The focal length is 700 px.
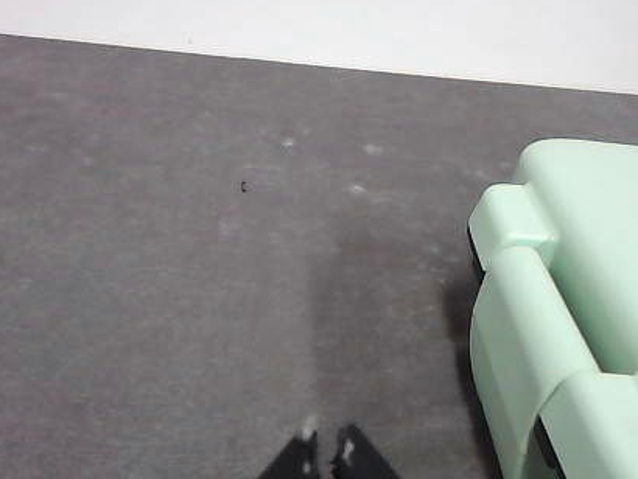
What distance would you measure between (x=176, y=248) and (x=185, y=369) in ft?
0.331

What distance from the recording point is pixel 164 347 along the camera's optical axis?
31.3 cm

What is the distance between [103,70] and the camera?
2.045 ft

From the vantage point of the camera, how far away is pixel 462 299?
37.1 centimetres

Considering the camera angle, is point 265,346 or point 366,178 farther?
point 366,178

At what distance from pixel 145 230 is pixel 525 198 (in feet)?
0.686

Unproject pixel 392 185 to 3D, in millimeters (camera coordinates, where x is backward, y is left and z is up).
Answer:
(-483, -50, 37)

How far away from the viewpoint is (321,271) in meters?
0.382

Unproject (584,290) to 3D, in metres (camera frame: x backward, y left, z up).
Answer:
(-0.247, -0.093, -0.018)

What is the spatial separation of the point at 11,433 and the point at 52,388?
2.6 centimetres

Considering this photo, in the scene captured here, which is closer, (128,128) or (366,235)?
(366,235)

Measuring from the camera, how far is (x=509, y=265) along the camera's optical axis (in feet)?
0.884

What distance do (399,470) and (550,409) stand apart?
0.078 m

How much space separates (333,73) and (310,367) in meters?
0.433

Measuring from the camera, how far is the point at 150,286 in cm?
35.2

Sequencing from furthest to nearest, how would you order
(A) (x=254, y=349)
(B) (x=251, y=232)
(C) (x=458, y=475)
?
(B) (x=251, y=232), (A) (x=254, y=349), (C) (x=458, y=475)

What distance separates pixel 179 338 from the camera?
32.0 cm

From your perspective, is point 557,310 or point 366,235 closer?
point 557,310

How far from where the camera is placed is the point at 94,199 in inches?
16.62

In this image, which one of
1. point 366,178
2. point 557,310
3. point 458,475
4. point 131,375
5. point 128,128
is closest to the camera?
point 557,310

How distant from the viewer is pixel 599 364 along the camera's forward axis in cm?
22.5

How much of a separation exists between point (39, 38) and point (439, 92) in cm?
37.8

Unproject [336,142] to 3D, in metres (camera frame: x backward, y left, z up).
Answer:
(-0.539, -0.014, 0.073)
